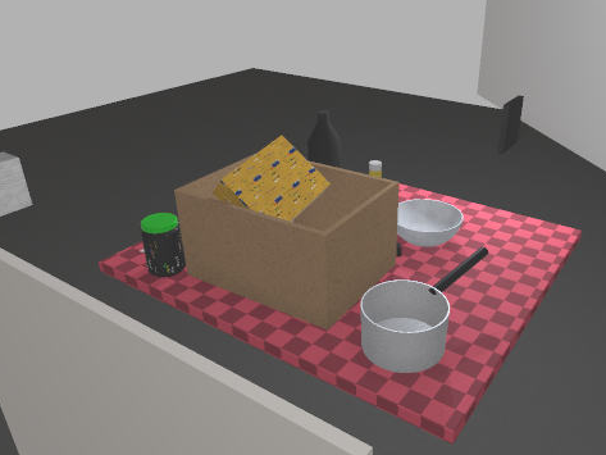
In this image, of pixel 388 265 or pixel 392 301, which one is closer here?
pixel 392 301

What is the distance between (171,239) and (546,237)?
961 mm

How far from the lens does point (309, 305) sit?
114.4 centimetres

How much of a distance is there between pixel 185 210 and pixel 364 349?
0.504 meters

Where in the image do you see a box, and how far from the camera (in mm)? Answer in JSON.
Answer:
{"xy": [273, 182], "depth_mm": 1240}

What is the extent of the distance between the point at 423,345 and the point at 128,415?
50.0cm

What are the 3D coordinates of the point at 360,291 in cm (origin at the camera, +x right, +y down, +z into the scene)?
(12.9, 14.3, 122.4)

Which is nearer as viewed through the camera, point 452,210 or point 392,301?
point 392,301

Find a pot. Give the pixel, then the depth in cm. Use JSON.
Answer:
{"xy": [409, 315], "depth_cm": 114.9}

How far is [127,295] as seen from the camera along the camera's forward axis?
276.7cm

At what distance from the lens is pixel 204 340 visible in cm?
243.2

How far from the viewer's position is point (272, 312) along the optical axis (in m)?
1.206

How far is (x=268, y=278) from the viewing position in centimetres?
118.6

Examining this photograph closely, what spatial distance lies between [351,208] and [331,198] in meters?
0.061

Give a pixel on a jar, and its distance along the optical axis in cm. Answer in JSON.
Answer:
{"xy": [163, 245], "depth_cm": 130.7}

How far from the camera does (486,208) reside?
160.1 centimetres

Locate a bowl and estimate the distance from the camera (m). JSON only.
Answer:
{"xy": [428, 221], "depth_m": 1.501}

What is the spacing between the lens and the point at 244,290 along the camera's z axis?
1252 mm

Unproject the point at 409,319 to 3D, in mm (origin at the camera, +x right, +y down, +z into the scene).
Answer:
(224, 194, 1147)

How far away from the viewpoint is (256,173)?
4.041 ft
